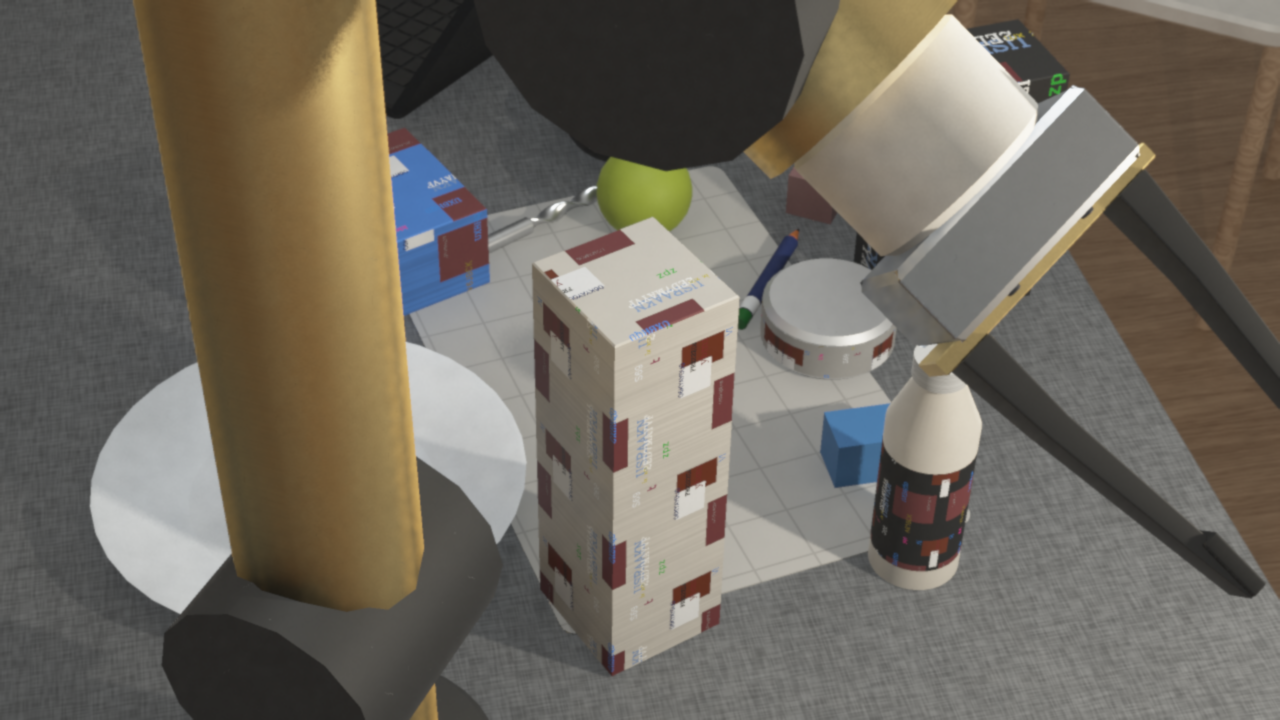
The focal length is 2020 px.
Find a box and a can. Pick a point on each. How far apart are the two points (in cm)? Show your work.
Box: at (632, 439), depth ≈ 96.4 cm
Can: at (824, 321), depth ≈ 124.0 cm
Difference in the image plane ≈ 13.2 cm
Depth difference = 124.0 - 96.4 = 27.6 cm
Distance = √(difference in the image plane² + depth difference²) = √(13.2² + 27.6²) = 30.6 cm
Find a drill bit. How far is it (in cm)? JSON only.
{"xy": [543, 217], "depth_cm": 135.8}
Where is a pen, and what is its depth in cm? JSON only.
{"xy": [765, 277], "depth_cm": 131.1}
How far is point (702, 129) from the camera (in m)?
0.604
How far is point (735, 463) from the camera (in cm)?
119.4
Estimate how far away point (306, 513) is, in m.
0.811
